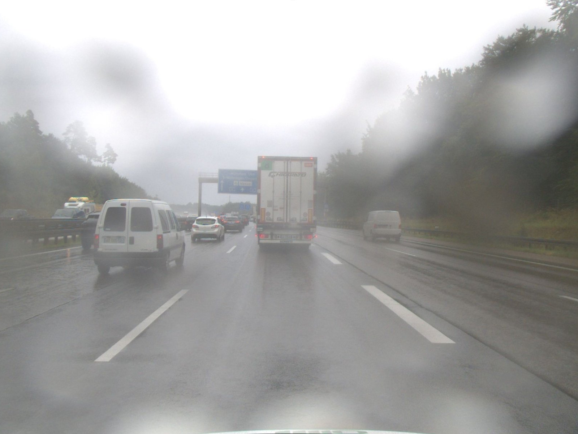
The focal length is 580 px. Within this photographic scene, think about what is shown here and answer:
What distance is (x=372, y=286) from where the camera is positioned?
42.3ft

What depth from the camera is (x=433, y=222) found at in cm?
6313

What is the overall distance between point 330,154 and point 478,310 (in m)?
15.8

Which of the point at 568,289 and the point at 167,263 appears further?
the point at 167,263

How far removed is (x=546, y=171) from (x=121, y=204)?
2258 inches

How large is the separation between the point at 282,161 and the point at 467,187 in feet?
152

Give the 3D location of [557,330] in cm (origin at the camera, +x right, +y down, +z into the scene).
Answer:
(373, 151, 810)

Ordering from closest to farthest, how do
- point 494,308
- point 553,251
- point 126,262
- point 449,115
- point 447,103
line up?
1. point 494,308
2. point 126,262
3. point 553,251
4. point 449,115
5. point 447,103

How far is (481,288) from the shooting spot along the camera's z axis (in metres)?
13.3

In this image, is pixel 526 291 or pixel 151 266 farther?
pixel 151 266

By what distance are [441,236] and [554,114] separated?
13210 millimetres

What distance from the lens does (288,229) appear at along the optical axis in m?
25.2

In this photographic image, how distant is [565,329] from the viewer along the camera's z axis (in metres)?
8.25

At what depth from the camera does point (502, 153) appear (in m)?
52.5

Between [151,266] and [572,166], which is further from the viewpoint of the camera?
[572,166]

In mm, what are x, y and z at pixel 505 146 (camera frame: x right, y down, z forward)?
(24206, -7495, 65039)

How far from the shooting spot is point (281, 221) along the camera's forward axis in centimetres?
2514

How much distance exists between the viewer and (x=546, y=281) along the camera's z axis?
47.3 ft

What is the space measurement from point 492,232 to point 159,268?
31.6 m

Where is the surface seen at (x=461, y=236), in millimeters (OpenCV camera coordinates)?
(13478, 1435, 45619)

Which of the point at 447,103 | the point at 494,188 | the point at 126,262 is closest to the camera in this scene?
the point at 126,262

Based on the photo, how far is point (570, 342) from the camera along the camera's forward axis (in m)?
7.33

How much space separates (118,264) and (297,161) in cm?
1233
